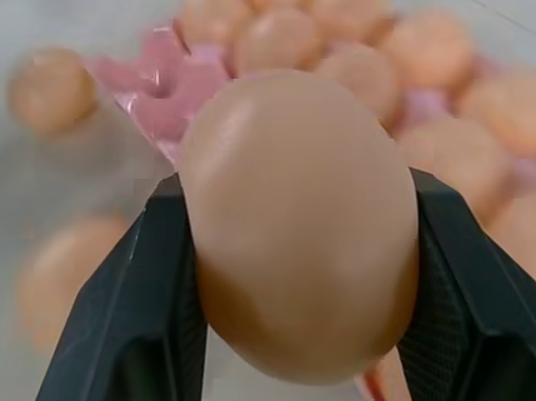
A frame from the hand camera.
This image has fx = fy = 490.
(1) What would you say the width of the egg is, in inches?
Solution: Approx. 1.3 inches
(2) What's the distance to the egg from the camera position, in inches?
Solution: Approx. 2.6 inches
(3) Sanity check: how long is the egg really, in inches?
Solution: Approx. 1.9 inches
